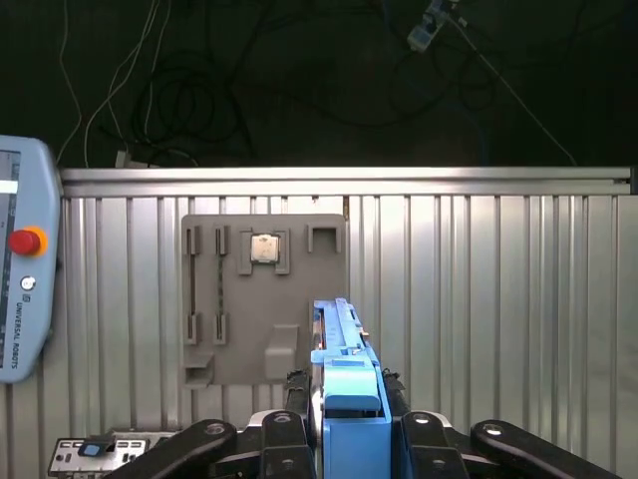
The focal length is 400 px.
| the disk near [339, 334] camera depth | 176 millimeters |
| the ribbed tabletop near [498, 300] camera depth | 517 millimeters |
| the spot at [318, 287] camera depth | 501 millimeters |
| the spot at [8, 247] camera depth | 463 millimeters |
